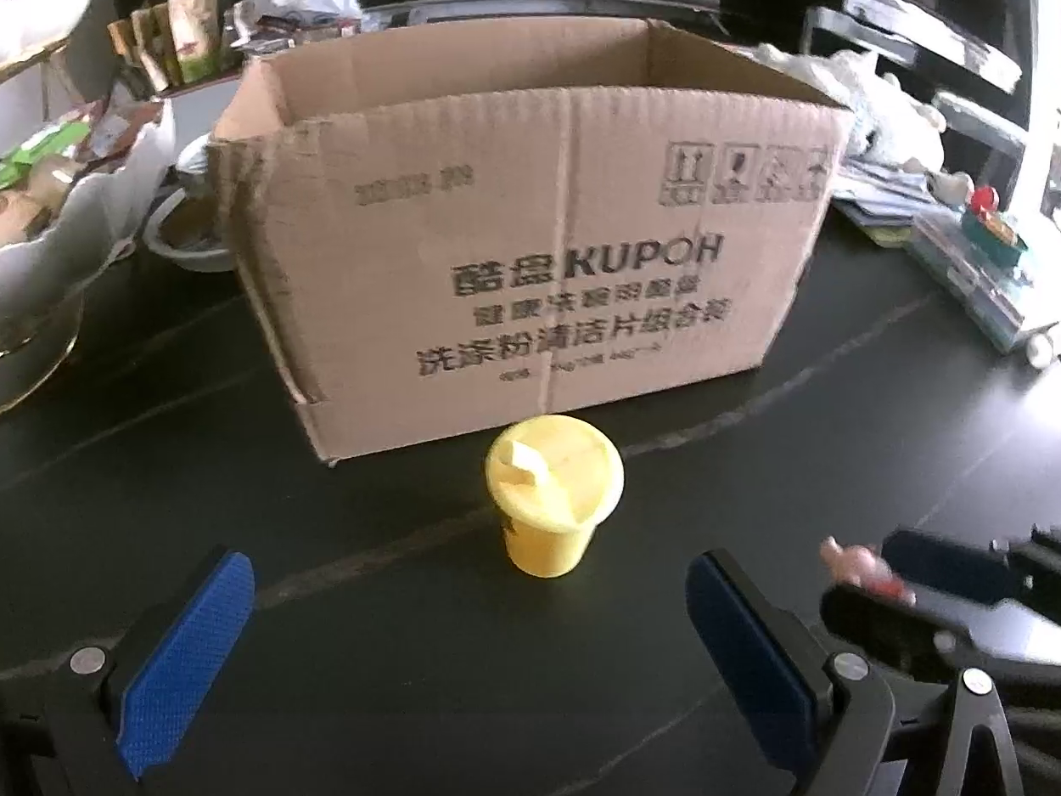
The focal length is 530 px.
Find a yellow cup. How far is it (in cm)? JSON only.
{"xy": [552, 471], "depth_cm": 15.8}
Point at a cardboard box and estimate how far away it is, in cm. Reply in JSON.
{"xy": [477, 225], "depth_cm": 15.2}
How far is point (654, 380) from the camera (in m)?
0.236
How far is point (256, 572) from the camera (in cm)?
19.8
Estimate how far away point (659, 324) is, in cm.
20.4
